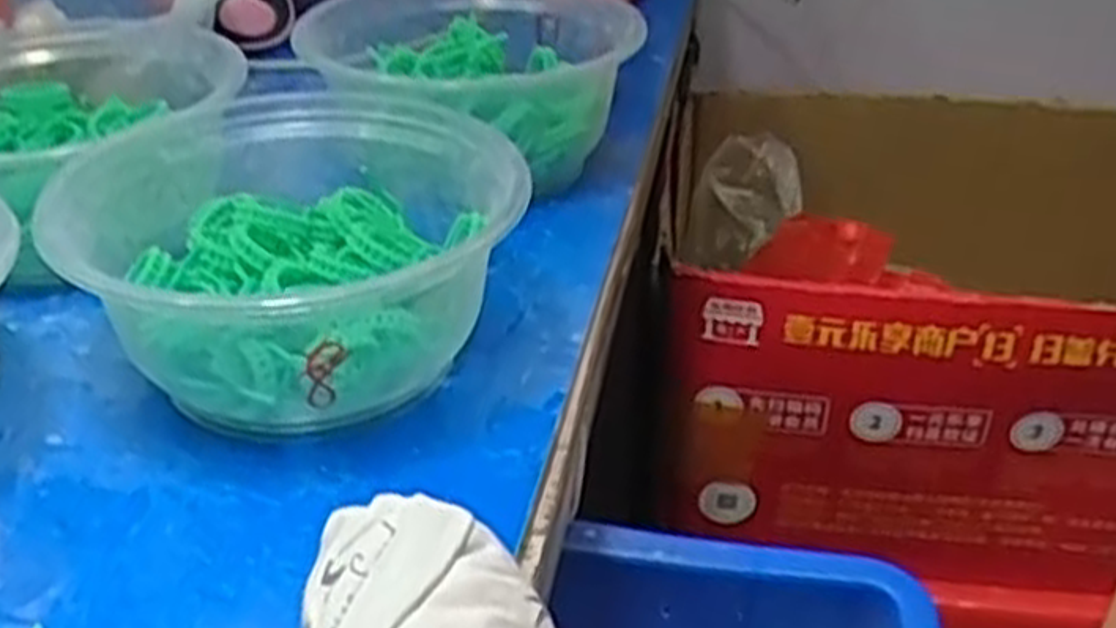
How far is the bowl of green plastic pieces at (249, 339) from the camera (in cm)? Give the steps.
Edges: (33, 213), (524, 213)
True span ≈ 15.1 cm
Apparent span = 524 − 33 = 491 px
Focal length ≈ 1180 px
Distance = focal length × true span ÷ apparent span = 1180 × 15.1 ÷ 491 = 36.3 cm
